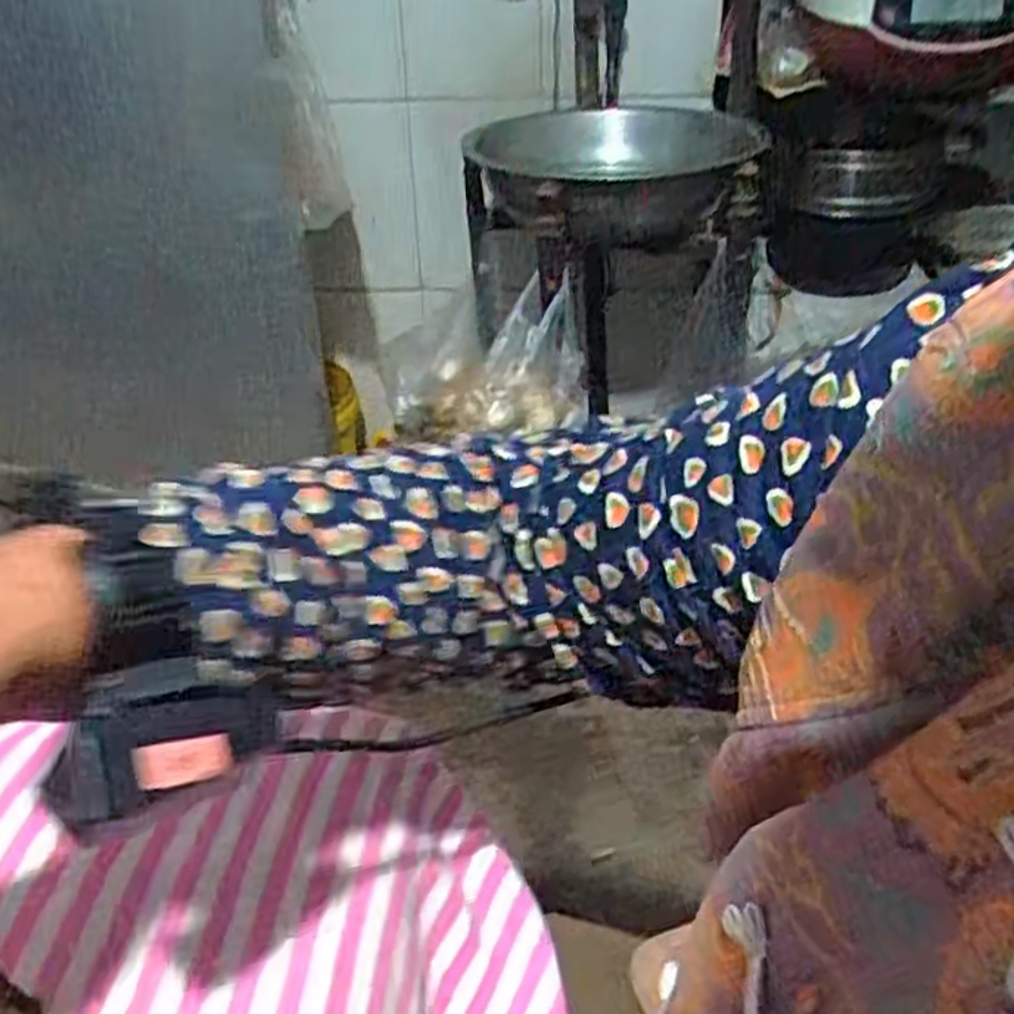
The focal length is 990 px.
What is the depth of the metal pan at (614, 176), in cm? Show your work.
Opposite edges: (461, 147), (769, 147)
Actual size ≈ 39.6 cm
Apparent size = 769 − 461 = 308 px
Depth = focal length × actual size ÷ apparent size = 990 × 39.6 ÷ 308 = 127.3 cm
